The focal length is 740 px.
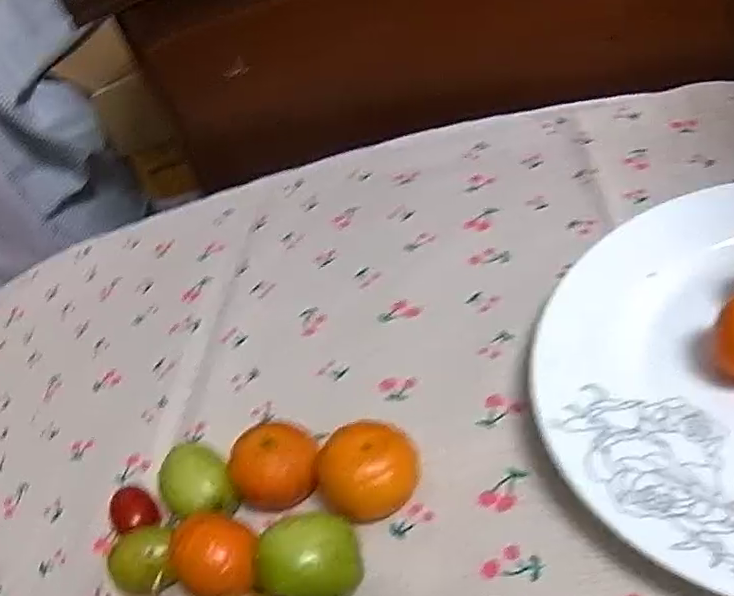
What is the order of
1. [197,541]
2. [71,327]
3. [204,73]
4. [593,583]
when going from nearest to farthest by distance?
[593,583] < [197,541] < [71,327] < [204,73]

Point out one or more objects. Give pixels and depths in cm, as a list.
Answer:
- white plate (640,289): 26.8 cm

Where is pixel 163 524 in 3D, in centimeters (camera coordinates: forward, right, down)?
(25.9, -7.6, 8.2)

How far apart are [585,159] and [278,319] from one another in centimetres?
17.1

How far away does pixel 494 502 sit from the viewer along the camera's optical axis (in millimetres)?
225

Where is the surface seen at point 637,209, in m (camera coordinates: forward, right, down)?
(0.318, 0.120, -0.043)

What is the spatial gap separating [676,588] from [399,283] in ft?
0.61

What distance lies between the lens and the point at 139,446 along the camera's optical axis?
0.30 meters

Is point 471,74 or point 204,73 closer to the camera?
point 471,74

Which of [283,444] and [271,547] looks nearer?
[271,547]

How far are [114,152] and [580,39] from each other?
1.514 feet

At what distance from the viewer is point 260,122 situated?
1.584 feet

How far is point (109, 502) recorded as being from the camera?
263 mm

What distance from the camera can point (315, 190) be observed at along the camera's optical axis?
42.0cm

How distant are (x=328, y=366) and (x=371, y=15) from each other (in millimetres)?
228

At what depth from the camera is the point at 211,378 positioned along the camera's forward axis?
322 mm

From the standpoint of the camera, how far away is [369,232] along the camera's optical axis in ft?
1.21

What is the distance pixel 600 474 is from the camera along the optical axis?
0.20 m
